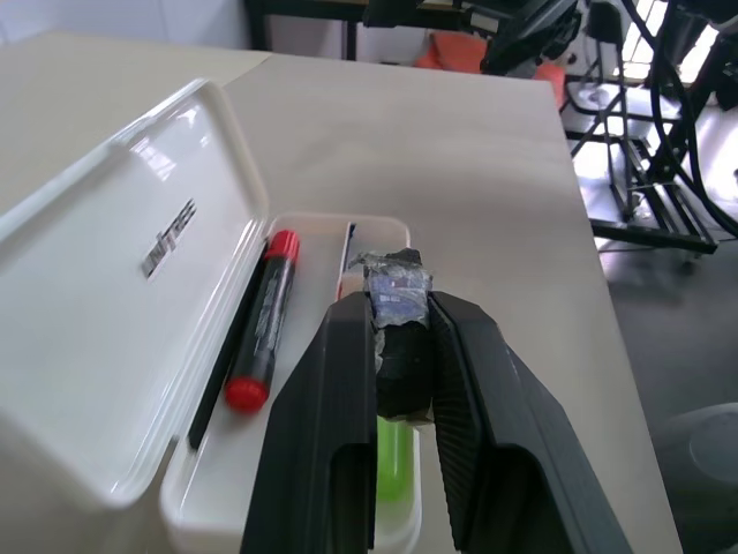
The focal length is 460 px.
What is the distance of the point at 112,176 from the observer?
159 millimetres

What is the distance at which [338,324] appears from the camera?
76 mm

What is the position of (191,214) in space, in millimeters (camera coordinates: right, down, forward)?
(-82, -32, 210)

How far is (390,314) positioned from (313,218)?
201mm

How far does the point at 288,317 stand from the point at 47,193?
0.384ft

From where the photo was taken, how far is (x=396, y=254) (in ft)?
0.38

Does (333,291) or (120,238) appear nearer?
(120,238)

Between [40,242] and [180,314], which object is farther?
[180,314]

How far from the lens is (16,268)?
0.417 ft

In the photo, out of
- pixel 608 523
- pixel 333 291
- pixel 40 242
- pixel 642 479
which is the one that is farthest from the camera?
pixel 333 291

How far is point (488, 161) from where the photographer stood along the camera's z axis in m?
0.39

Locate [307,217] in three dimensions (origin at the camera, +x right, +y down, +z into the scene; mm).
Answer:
(-37, -40, 281)

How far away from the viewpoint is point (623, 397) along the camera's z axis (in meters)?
0.21

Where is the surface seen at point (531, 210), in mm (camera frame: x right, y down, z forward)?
(116, -51, 322)

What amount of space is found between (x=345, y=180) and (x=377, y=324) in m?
0.26

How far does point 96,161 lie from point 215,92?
3.66 inches

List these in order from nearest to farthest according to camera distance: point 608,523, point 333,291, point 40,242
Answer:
1. point 608,523
2. point 40,242
3. point 333,291

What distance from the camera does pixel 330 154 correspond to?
0.37 m

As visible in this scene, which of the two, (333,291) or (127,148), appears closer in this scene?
(127,148)

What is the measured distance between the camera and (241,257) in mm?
246

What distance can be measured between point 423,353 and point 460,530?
3.0cm

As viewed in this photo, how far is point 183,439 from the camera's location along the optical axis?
0.551 feet

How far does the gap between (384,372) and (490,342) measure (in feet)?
0.07
